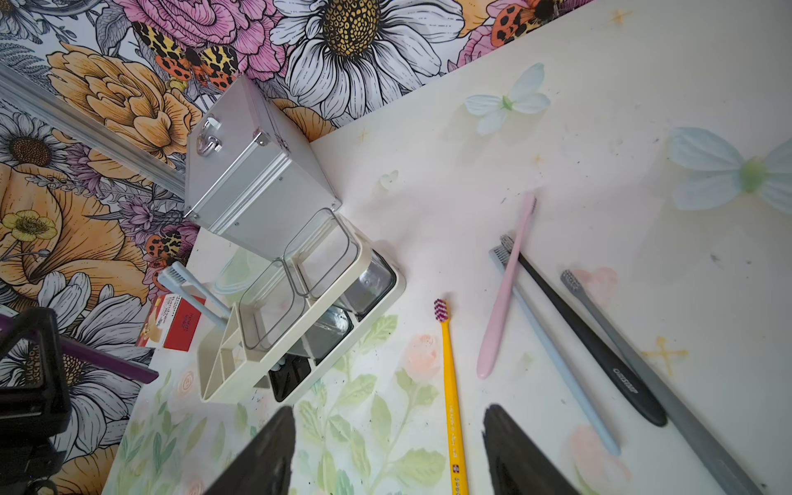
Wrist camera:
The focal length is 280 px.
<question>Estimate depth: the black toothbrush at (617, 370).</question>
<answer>21.8 cm</answer>
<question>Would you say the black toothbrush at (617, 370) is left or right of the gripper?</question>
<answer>right</answer>
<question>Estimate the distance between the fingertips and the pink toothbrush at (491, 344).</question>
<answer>20.4 cm</answer>
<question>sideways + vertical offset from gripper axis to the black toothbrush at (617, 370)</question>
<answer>17.8 cm to the right; 8.3 cm down</answer>
